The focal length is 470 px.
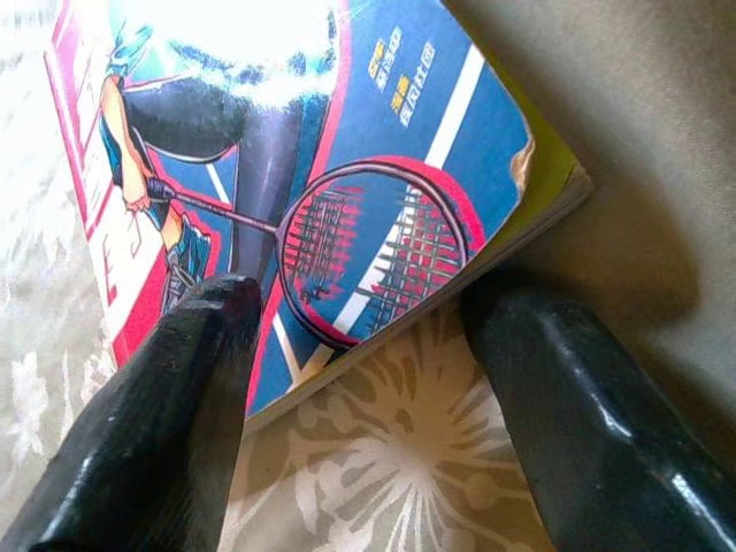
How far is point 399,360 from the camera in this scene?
10.8 centimetres

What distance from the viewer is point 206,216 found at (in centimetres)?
12.5

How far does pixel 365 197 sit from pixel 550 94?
0.041 metres

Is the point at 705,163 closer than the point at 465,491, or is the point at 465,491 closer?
the point at 705,163

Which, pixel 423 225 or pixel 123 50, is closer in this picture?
pixel 423 225

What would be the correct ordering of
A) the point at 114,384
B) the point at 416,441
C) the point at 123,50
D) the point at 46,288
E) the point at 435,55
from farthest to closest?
the point at 46,288 > the point at 123,50 > the point at 416,441 > the point at 435,55 > the point at 114,384

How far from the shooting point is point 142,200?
14.1cm

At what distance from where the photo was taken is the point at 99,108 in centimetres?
15.7

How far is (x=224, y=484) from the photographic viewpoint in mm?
73

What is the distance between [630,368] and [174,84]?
0.440 feet

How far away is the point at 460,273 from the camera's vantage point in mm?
81

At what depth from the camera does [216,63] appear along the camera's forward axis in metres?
0.117

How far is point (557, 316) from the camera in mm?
71

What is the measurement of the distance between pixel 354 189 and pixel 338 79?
0.077ft

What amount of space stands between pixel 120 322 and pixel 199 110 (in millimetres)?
75

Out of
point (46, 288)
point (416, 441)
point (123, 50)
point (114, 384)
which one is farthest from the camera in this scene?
point (46, 288)

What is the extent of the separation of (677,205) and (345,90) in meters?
0.066

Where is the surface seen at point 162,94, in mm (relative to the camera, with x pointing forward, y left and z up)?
(136, 61, 55)

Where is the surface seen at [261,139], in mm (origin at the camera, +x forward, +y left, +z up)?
(110, 25, 33)

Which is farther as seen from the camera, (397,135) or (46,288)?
(46,288)

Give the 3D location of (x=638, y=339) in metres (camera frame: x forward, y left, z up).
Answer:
(0.080, -0.049, -0.011)

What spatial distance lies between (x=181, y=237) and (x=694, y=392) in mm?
126

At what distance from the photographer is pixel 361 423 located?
0.112 m
